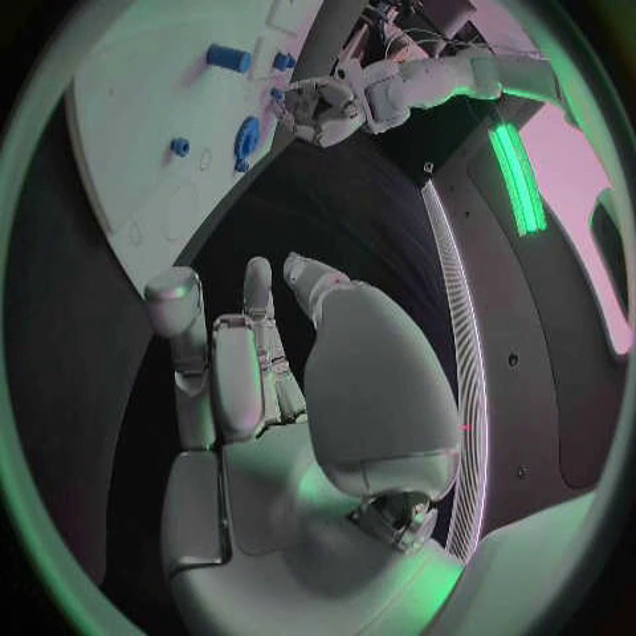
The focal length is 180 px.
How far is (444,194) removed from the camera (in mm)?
1851

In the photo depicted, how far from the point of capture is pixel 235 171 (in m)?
0.26

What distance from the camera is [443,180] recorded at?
187.7 centimetres

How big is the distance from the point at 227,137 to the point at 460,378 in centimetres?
214.4

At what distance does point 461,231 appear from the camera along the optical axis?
5.237 ft

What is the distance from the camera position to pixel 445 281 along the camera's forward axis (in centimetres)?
177.0

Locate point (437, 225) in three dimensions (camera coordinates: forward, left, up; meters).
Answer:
(1.936, -1.676, 0.989)

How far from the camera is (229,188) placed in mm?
276

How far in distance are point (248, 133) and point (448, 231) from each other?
248.8 centimetres

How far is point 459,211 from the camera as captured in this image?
1.64m

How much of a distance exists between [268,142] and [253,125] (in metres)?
0.15

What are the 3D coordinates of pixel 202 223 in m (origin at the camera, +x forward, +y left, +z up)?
(0.255, 0.192, 0.130)

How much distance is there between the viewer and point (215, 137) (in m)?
0.16

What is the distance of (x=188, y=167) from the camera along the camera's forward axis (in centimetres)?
14.7

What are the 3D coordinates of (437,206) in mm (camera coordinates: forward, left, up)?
(1950, -1742, 1252)

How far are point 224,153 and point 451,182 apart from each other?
2872 millimetres
